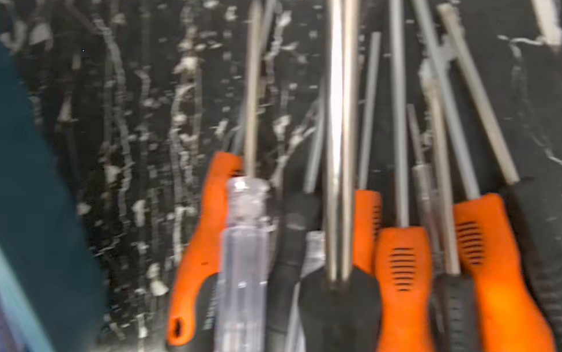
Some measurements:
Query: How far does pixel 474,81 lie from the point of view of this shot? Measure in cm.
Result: Around 14.7 cm.
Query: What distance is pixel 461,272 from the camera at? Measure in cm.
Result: The depth is 14.0 cm.
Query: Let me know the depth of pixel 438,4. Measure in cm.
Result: Looks like 15.6 cm.
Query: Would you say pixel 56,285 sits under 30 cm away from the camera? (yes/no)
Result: Yes
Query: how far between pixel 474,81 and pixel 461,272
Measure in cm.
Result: Roughly 7.1 cm.
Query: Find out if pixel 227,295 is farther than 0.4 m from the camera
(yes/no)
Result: No
